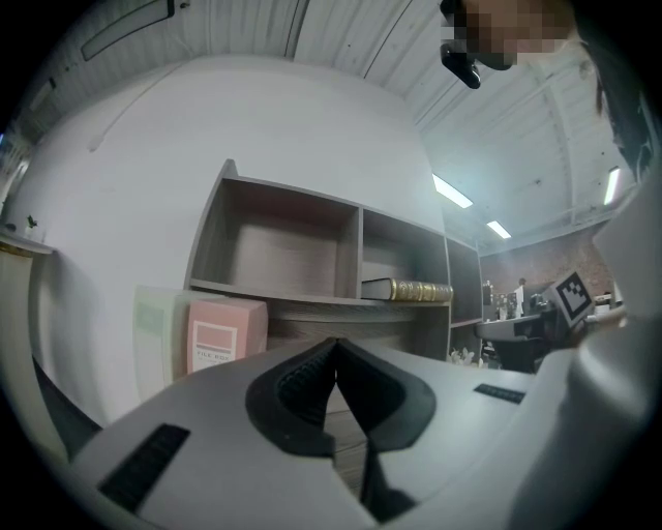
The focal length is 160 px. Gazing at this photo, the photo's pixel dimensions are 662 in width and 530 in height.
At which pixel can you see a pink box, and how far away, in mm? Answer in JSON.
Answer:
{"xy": [216, 336], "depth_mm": 110}

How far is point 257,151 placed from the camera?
0.426 metres

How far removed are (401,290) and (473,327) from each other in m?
0.492

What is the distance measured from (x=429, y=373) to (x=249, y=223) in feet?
1.463

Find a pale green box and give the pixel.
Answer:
(156, 323)

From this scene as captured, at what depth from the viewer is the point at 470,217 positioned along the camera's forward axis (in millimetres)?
2674

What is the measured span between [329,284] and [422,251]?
35.1cm

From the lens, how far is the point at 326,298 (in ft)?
0.900

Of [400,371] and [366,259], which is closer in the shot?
[400,371]

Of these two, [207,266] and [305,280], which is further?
[305,280]

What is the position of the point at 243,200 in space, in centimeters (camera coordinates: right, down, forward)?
(-21.3, -15.1, 32.7)

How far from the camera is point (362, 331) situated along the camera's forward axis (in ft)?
1.379

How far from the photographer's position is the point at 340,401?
0.362 m

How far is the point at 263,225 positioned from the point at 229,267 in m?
0.140

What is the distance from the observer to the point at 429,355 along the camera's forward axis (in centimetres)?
40.1

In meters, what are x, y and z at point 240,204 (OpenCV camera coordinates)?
(-0.231, -0.149, 0.343)

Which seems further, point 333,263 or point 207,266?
point 333,263

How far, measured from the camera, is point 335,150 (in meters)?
0.531

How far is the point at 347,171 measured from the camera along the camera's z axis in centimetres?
52.4
